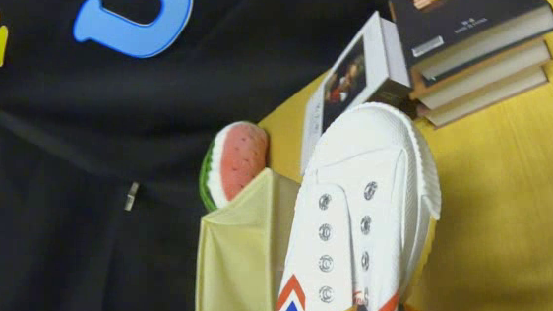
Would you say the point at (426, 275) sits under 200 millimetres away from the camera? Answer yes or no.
No
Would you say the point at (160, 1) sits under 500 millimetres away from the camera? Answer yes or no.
No
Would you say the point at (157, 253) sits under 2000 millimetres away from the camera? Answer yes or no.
Yes
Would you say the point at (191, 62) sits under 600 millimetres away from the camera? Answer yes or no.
No
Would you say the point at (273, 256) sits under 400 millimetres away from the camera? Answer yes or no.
Yes
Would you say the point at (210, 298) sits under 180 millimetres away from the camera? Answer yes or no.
No
